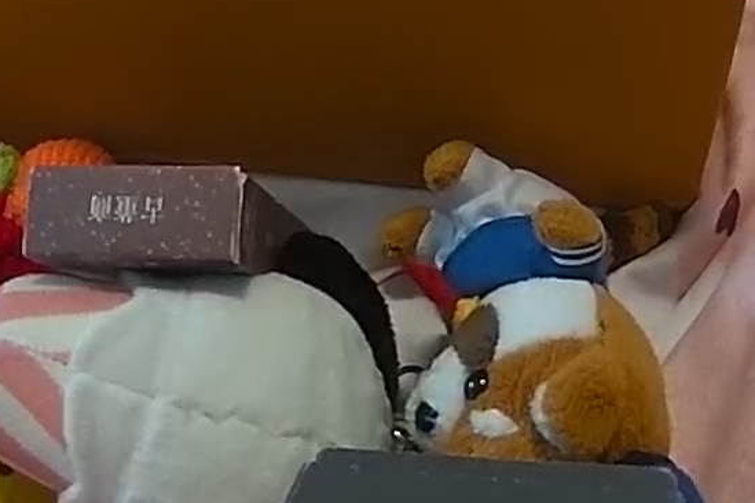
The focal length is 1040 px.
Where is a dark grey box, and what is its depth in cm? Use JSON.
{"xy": [91, 216], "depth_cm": 24.0}
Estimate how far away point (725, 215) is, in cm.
30.9
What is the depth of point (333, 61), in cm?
28.7
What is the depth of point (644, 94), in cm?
28.3
